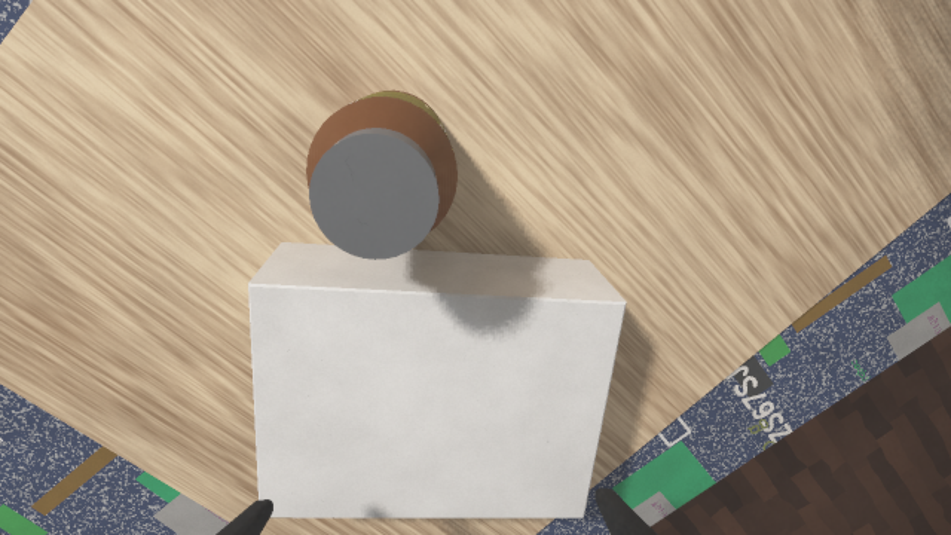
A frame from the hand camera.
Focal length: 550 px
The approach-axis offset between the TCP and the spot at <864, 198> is 8.6 centimeters.
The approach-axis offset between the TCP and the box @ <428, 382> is 3.9 centimeters.
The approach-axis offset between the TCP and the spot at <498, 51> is 5.9 centimeters.
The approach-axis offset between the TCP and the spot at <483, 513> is 5.7 centimeters.
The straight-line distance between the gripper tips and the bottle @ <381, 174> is 10.0 centimeters.
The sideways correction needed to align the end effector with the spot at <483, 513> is 1.7 centimeters right.
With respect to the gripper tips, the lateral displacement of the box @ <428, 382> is 0.4 centimeters left.
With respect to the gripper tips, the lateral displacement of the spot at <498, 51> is 2.2 centimeters right.
